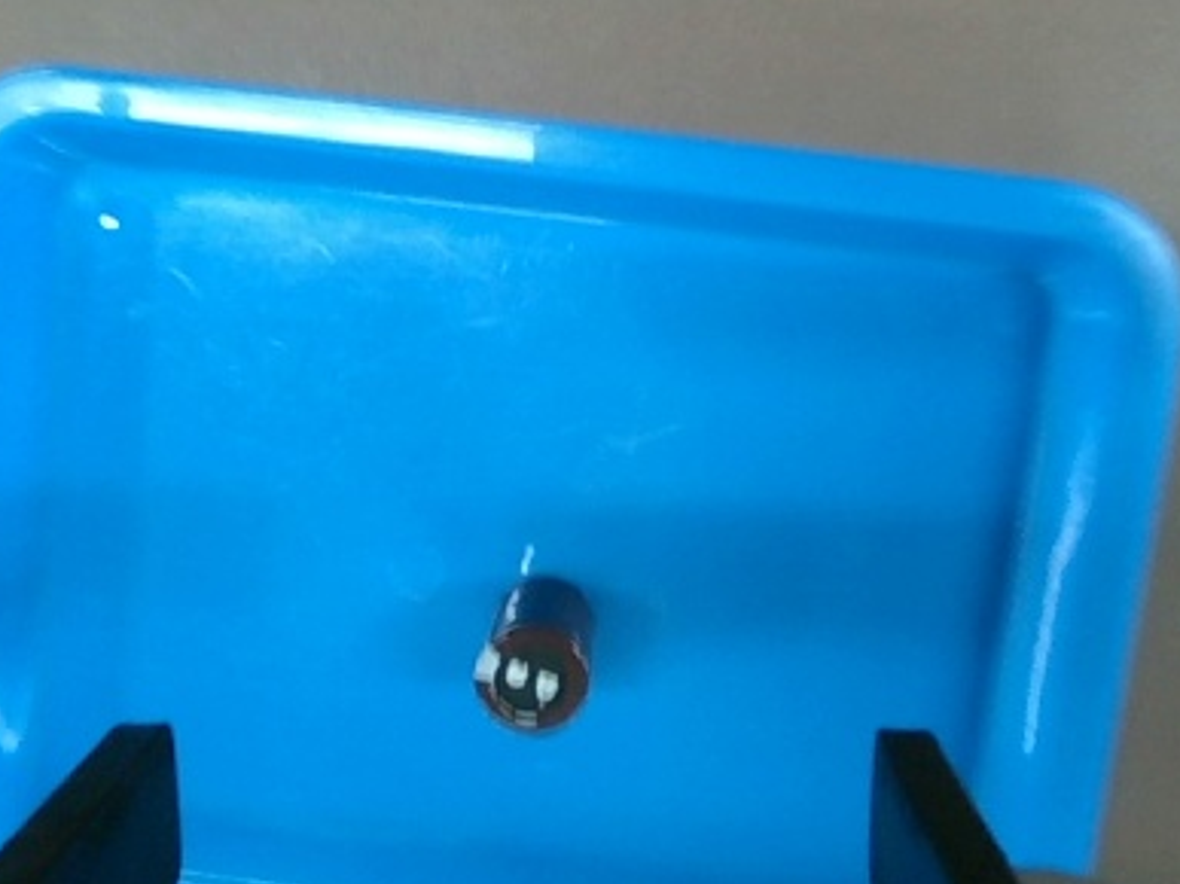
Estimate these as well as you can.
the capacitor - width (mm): 28
